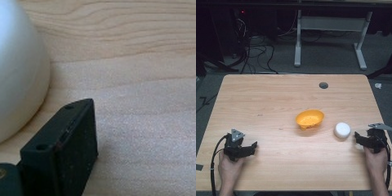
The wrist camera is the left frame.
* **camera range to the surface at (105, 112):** 117 mm.
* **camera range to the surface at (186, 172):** 98 mm.
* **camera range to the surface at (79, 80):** 127 mm.
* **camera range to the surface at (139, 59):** 127 mm.
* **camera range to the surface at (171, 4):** 142 mm.
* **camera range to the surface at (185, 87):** 116 mm.
